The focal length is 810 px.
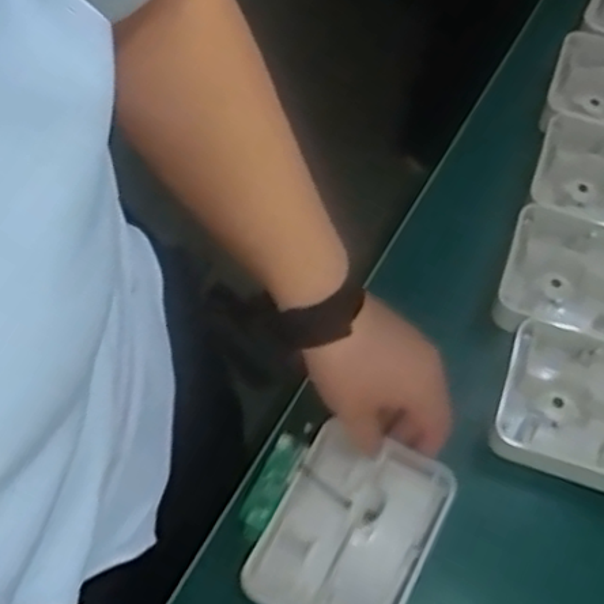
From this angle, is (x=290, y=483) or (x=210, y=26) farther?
(x=290, y=483)

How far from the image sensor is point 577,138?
0.683 meters

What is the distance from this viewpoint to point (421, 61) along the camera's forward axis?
1.568m

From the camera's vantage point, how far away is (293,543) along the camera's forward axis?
56.0 cm

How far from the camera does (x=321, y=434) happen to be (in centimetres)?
55.6

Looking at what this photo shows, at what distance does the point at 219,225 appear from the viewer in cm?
45.8

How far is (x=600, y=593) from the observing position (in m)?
0.695

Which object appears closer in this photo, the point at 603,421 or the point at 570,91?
the point at 603,421

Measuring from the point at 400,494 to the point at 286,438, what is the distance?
0.279 feet

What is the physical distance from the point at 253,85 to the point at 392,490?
0.957 ft

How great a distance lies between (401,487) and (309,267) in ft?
0.621

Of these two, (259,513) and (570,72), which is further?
(570,72)

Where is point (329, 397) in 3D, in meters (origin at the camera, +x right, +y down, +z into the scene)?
(0.018, 0.060, 0.521)

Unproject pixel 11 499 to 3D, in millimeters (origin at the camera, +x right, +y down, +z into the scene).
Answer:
(-82, 56, 241)

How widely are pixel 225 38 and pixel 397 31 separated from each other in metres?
1.261

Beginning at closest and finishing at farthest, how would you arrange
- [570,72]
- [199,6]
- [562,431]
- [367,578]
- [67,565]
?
[67,565] < [199,6] < [367,578] < [562,431] < [570,72]

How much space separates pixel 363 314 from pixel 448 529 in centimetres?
34.1

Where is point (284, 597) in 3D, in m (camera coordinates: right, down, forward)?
(-0.010, 0.185, 0.530)

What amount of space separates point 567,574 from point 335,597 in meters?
0.278

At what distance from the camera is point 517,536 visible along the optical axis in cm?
73.3

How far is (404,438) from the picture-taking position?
22.22 inches

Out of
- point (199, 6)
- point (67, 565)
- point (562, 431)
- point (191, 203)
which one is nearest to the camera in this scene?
point (67, 565)

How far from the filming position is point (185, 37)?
392 mm
